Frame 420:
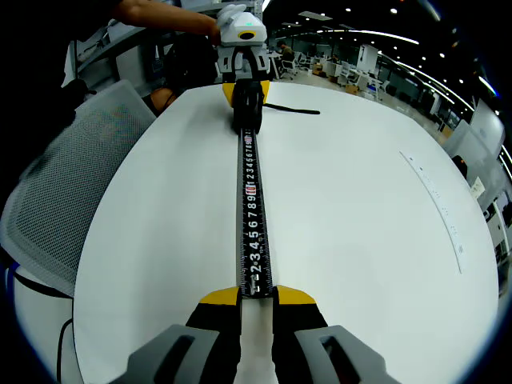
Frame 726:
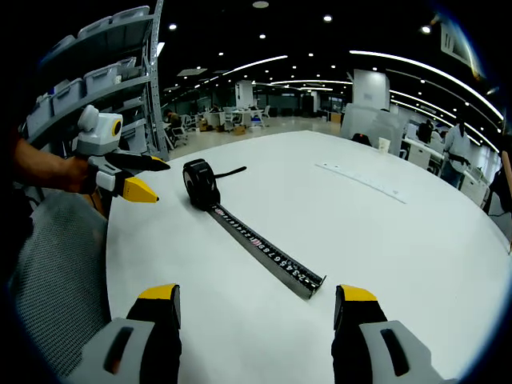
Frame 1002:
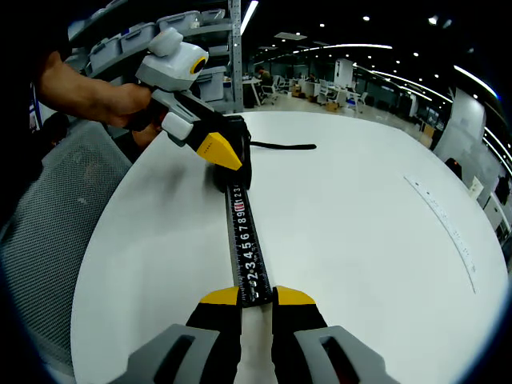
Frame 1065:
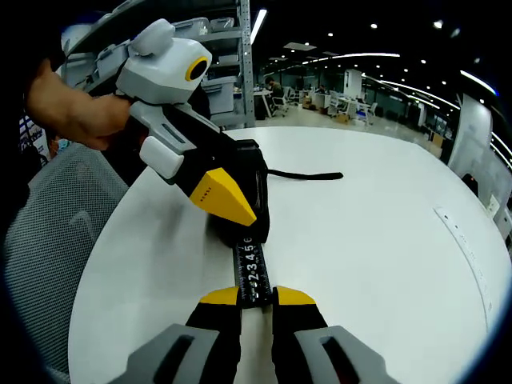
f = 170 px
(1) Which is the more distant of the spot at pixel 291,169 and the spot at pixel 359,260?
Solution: the spot at pixel 291,169
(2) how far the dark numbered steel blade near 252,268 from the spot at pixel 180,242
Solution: 89 millimeters
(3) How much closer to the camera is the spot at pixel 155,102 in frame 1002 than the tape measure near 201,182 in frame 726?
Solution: 145 millimeters
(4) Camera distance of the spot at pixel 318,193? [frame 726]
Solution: 343 millimeters
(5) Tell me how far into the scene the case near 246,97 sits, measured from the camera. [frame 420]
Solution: 213 millimeters
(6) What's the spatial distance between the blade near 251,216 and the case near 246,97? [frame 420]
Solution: 178 millimeters
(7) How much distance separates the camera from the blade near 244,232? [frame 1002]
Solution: 151 millimeters
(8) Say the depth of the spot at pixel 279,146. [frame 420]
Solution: 239 millimeters
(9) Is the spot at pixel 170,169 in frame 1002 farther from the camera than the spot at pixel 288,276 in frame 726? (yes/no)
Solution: yes
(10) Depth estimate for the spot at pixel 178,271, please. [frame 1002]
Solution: 136 millimeters
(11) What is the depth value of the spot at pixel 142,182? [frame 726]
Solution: 171 millimeters
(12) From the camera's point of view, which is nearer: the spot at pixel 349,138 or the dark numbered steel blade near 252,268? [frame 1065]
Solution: the dark numbered steel blade near 252,268
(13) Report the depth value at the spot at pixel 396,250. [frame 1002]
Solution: 147 millimeters
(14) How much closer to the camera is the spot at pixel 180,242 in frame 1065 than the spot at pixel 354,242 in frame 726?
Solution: 59 millimeters
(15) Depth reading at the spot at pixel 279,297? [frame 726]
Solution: 163 millimeters
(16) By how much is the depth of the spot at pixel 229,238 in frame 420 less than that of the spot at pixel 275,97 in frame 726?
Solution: 4836 millimeters
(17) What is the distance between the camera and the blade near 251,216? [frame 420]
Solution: 152 millimeters
